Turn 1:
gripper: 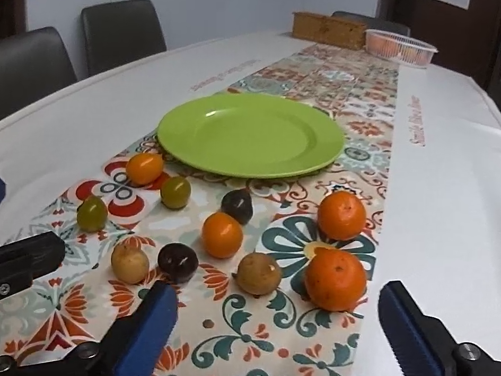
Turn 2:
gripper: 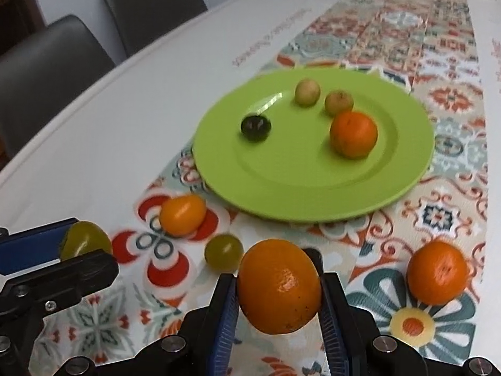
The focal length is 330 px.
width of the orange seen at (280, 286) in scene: 0.028 m
